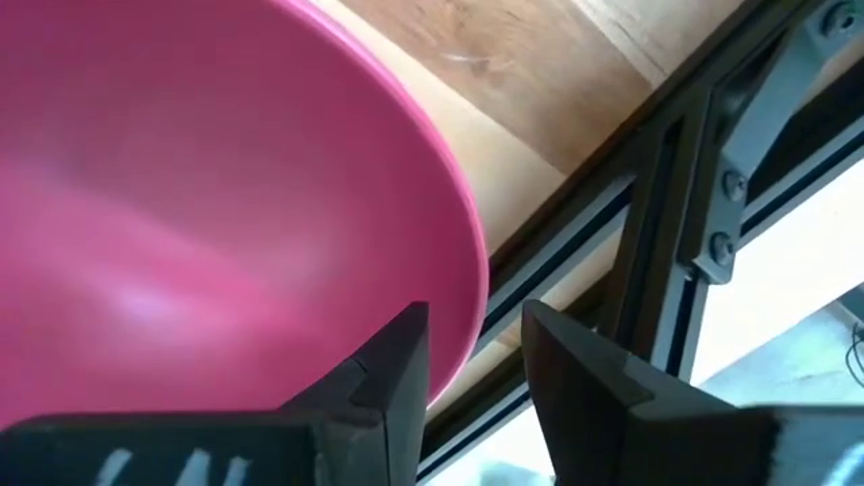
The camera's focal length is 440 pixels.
the red bowl at pixel 238,209 position wrt fingertips	Left: 8.5cm, up: 1.1cm and forward: 6.0cm.
